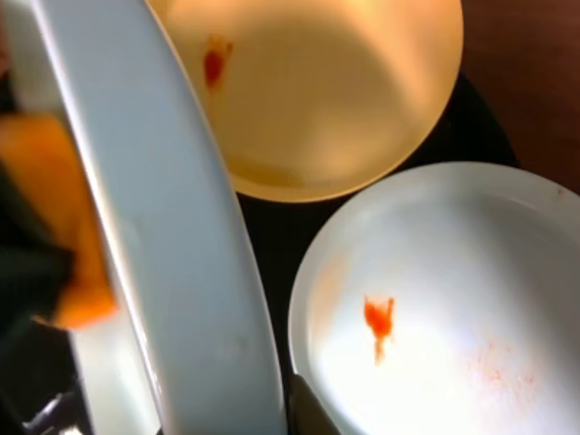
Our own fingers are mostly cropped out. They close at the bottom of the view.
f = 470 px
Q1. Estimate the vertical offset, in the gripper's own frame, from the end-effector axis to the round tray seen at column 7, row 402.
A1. Move the gripper 0.14 m down.

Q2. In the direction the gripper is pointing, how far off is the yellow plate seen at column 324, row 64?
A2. About 0.24 m, forward only.

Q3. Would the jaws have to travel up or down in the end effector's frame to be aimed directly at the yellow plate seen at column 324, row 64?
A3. Move the gripper up.

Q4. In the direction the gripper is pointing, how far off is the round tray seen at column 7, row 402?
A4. About 0.15 m, forward only.

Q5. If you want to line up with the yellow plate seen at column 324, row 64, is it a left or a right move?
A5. My answer: right.

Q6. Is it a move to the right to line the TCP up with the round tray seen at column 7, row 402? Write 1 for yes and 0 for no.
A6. 0

